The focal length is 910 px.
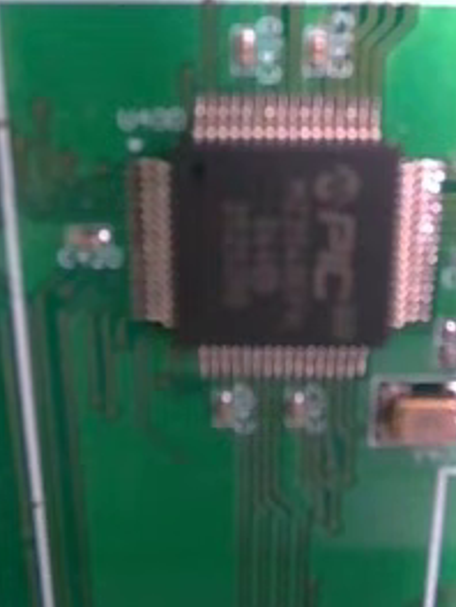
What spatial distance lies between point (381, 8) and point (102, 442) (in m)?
0.122

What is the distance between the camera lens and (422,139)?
0.189 meters

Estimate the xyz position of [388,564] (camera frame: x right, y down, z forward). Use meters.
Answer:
(0.042, 0.067, 0.241)

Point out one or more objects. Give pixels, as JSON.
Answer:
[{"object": "board", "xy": [279, 244]}]

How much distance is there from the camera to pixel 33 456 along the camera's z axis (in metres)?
0.229

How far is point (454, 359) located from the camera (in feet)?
0.699

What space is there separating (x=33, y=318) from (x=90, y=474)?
0.044 m

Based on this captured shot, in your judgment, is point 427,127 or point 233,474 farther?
point 233,474

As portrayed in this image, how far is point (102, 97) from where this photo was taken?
188 millimetres

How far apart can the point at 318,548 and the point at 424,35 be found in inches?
5.23

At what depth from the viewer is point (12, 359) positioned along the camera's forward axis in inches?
8.55

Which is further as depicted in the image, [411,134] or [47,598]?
[47,598]

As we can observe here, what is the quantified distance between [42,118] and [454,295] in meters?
0.099

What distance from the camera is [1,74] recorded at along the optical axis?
0.612ft

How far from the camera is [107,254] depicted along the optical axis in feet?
0.668

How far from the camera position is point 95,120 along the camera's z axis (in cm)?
19.0

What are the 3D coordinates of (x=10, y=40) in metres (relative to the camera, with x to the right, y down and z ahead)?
(-0.045, -0.054, 0.183)

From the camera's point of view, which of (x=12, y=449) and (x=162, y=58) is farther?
(x=12, y=449)
